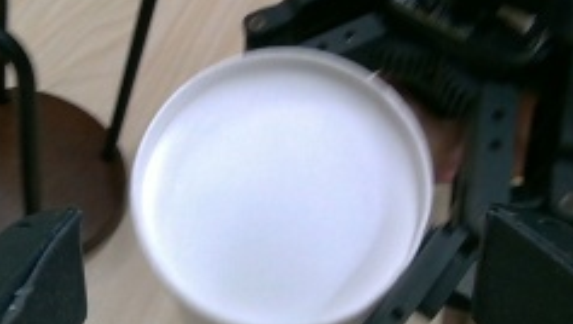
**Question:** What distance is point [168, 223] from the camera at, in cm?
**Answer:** 9.3 centimeters

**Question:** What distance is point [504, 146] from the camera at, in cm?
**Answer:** 15.5 centimeters

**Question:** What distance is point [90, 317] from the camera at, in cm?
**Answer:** 21.9 centimeters

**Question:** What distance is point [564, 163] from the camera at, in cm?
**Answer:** 15.0 centimeters

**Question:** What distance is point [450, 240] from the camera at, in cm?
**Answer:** 14.1 centimeters

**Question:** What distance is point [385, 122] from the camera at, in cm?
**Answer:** 9.8 centimeters

